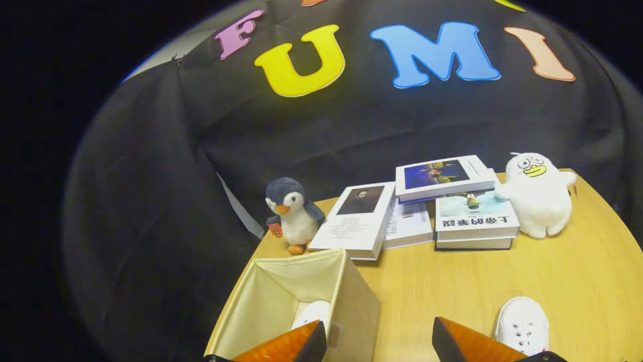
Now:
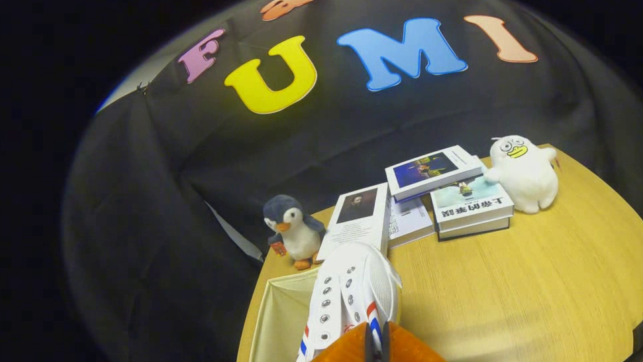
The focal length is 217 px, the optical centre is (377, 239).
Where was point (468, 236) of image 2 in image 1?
[466, 250]
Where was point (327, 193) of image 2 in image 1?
[336, 182]
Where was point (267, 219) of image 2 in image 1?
[268, 199]
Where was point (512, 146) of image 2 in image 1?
[531, 164]
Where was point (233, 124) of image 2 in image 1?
[256, 102]
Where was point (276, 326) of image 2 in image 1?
[251, 308]
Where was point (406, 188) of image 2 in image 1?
[412, 191]
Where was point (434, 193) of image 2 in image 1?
[439, 201]
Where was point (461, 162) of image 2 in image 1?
[475, 172]
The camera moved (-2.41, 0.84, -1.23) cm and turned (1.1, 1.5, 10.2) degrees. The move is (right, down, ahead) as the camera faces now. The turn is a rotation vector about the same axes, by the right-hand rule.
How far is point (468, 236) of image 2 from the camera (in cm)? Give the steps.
In image 1: (466, 250)
Lens distortion: small
With the camera's turn undone = (466, 250) rotated by (-1.1, -1.5, -10.2) degrees = (460, 239)
Parallax in x = 460 − 468 = -8 px, too small to triangulate
Depth ≈ 44.7 cm
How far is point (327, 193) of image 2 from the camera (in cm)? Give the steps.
In image 1: (336, 182)
Lens distortion: too large to triangulate
Depth ≈ 84.3 cm
